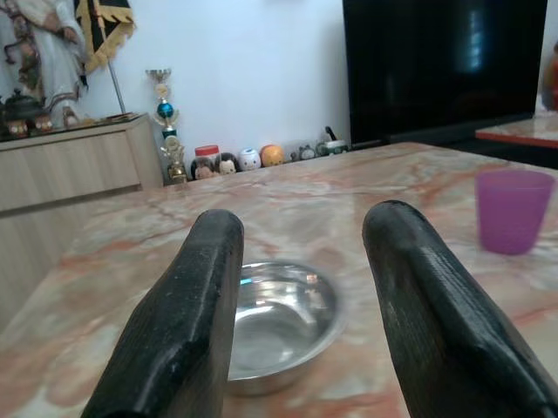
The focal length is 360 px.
Input: how far the bowl seen at (279, 322) from the cup seen at (512, 211)
Report lengths in millimeters. Format: JSON
Output: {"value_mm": 263}
Input: What's the length of the vector from pixel (367, 241) to pixel (290, 234)? Report lengths in millimeters. Format: JSON
Output: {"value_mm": 406}
Input: Could you estimate how far the bowl seen at (279, 322) is from the camera? Report lengths in millimeters. Format: JSON
Output: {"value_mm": 310}
Input: Find the depth of the cup seen at (512, 211). Report lengths in millimeters. Format: JSON
Output: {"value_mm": 362}
Input: Let me check the distance from pixel (237, 246) to pixel (226, 266). Report lengths in millimeters. Format: JSON
Output: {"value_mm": 19}
Input: How far off is pixel (367, 241) from whoever took this picture? Report lengths in millimeters. Format: JSON
Output: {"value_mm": 108}
